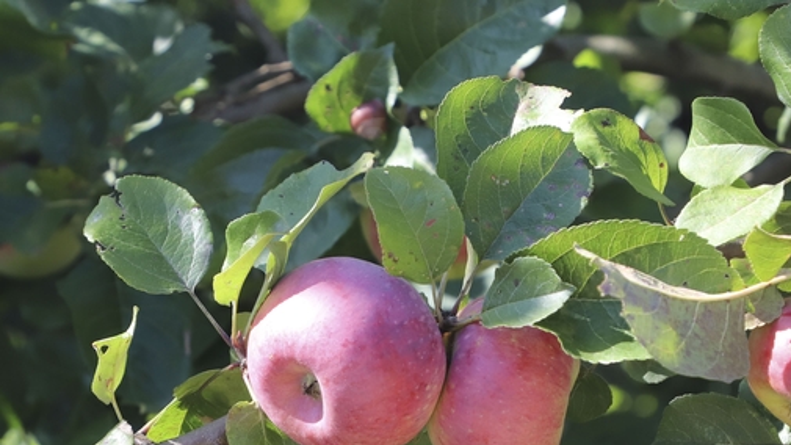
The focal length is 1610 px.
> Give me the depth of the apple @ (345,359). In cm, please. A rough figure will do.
60 cm or so.
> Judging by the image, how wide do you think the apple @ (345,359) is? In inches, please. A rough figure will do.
Somewhere near 3 in.
